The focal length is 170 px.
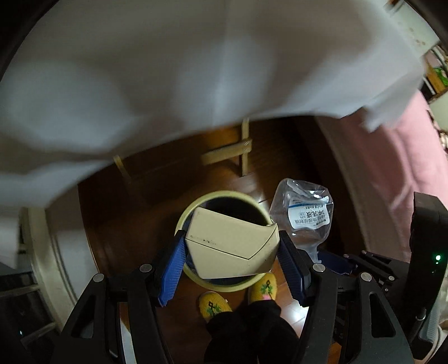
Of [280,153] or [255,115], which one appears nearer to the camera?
[255,115]

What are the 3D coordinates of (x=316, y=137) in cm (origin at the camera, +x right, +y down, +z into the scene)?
(29.6, -18.3, 53.7)

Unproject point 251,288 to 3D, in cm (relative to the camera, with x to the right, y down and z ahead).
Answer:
(7.6, 37.0, 58.3)

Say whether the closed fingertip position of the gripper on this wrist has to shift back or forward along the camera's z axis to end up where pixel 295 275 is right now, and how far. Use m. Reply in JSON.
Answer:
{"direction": "back", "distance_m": 0.053}

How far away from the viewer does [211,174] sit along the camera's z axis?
675 mm

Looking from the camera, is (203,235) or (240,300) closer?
(203,235)

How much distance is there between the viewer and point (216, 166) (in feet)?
2.247

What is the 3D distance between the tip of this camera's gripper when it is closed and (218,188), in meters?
0.542

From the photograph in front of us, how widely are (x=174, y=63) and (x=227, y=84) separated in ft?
0.126

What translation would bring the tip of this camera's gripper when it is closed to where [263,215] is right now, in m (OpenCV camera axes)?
(0.080, 0.028, 0.295)

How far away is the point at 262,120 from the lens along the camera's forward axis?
775mm

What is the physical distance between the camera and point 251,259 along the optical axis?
107 mm

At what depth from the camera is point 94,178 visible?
0.572 metres

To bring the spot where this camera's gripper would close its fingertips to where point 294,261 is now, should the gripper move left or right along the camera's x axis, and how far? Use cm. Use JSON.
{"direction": "right", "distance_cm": 3.4}

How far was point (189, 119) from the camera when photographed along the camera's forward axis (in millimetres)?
118

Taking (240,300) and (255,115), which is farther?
(240,300)

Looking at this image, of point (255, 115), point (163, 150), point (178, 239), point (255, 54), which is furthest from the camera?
point (163, 150)

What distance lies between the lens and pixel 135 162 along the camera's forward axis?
637 millimetres

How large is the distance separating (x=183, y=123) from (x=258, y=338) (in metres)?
0.540

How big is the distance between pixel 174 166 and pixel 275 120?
1.832ft

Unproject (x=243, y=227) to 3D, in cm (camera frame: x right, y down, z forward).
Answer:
(0.8, 2.4, 11.1)

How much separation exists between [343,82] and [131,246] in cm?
72.8

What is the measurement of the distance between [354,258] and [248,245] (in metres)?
0.128

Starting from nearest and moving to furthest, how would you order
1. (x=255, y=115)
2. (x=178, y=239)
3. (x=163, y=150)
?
(x=178, y=239) < (x=255, y=115) < (x=163, y=150)

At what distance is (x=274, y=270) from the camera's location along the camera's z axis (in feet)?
2.069

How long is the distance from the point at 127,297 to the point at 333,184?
63.9cm

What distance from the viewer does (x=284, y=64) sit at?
87 mm
